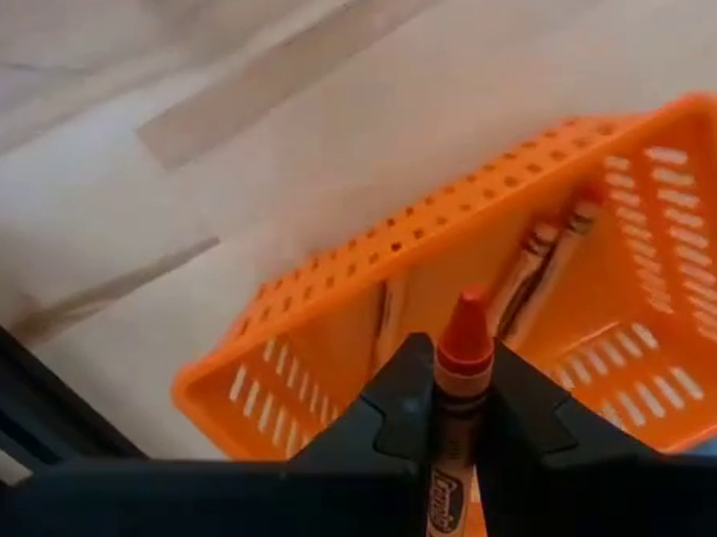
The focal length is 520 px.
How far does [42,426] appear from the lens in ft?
0.647

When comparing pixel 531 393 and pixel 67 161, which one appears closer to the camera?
pixel 531 393

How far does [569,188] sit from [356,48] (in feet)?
0.288

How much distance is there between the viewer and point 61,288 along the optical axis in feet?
0.620

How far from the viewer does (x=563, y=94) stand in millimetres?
166

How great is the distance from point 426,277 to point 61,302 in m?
0.132

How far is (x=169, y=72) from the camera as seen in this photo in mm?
158

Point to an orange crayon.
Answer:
(457,401)

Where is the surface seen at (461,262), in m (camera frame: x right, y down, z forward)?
(0.039, -0.002, 0.191)

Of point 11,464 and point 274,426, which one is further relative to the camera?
point 11,464

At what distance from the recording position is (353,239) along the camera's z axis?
18.5cm

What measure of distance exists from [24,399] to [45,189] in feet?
0.256

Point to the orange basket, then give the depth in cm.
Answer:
(684, 267), 15.6 cm

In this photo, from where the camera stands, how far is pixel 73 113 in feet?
0.532

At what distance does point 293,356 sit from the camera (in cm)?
19.6

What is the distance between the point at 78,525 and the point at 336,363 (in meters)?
0.173

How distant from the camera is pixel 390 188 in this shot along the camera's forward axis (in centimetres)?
17.9

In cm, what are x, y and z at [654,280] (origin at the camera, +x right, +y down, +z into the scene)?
(10.7, 0.4, 17.8)

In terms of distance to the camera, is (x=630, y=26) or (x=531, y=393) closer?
(x=531, y=393)
